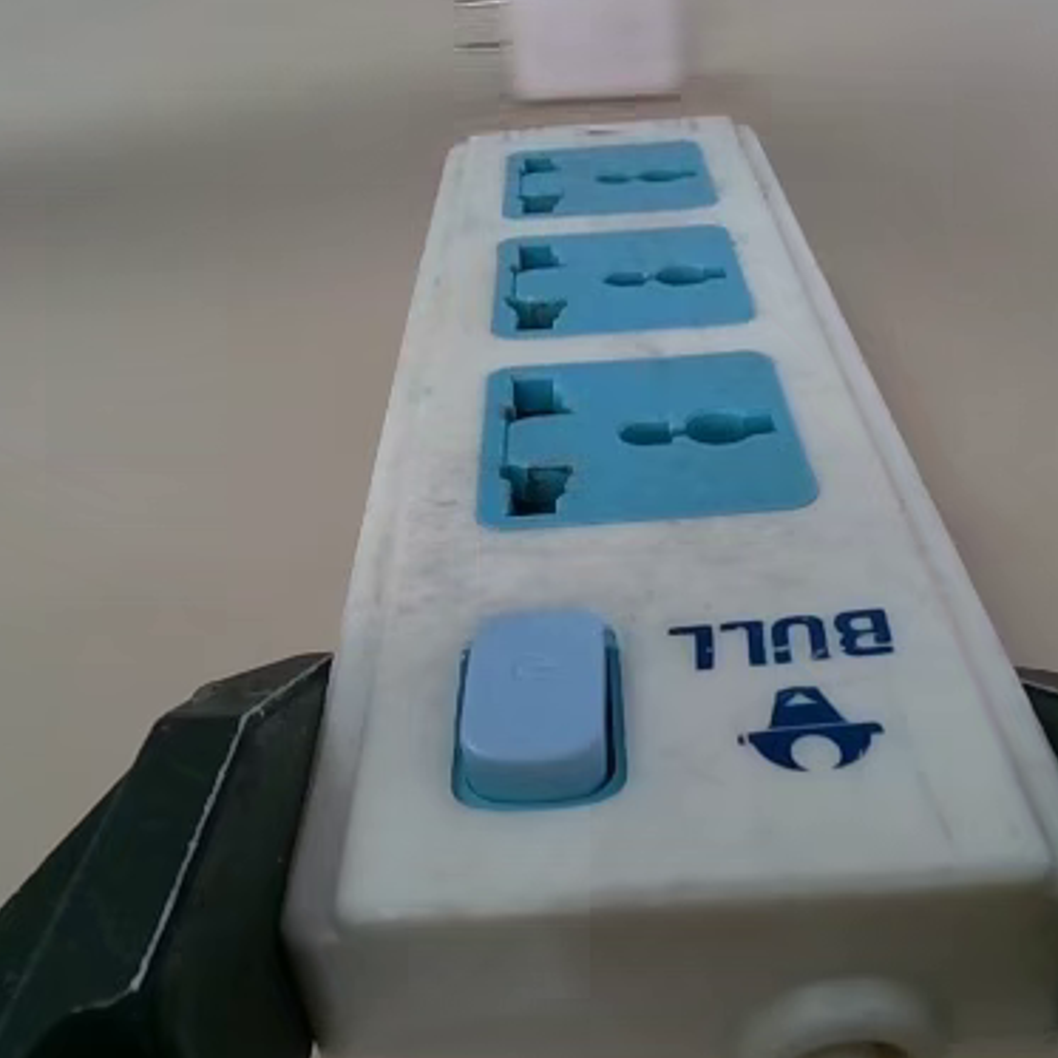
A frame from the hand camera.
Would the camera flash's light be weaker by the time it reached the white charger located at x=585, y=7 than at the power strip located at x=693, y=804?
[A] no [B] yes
[B]
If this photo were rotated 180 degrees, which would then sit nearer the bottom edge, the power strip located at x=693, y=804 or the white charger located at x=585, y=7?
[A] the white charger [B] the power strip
[A]
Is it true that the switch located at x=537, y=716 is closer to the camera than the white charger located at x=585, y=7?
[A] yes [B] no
[A]
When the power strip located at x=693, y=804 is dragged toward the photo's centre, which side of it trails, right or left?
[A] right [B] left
[A]
